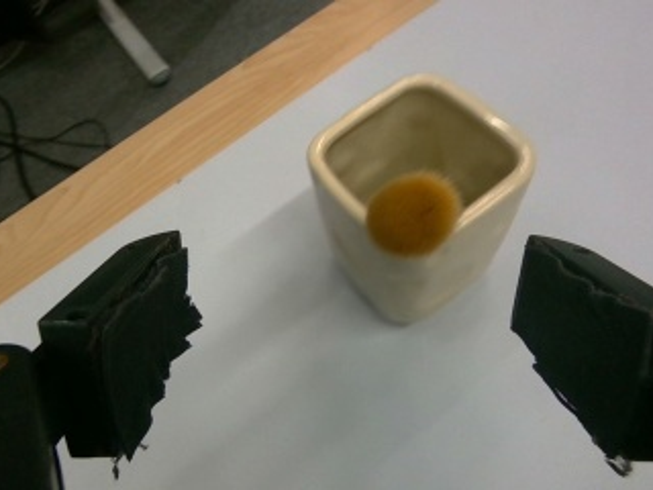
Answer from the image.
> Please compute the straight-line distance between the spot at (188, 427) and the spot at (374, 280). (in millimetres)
145mm
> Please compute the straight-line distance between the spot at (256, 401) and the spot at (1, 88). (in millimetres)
1732mm
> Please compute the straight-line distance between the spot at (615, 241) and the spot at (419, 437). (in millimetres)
172mm
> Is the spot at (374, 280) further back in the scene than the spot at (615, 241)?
no
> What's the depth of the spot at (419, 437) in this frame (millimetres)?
244mm
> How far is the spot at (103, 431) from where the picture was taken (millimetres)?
68mm
